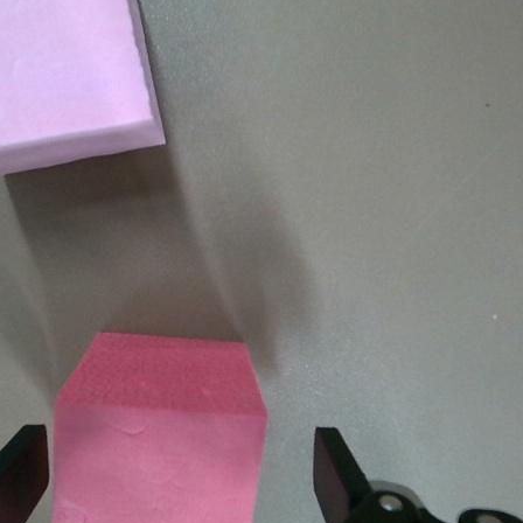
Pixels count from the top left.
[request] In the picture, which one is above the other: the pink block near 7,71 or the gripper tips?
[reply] The pink block near 7,71
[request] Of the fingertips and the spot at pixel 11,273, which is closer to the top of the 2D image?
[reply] The spot at pixel 11,273
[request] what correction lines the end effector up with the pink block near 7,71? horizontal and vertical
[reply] Left 1.5 in and up 4.6 in
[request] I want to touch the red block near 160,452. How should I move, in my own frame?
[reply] Left 0.1 in, up 0.7 in and back 1.4 in
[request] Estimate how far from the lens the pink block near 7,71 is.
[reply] 4.2 in
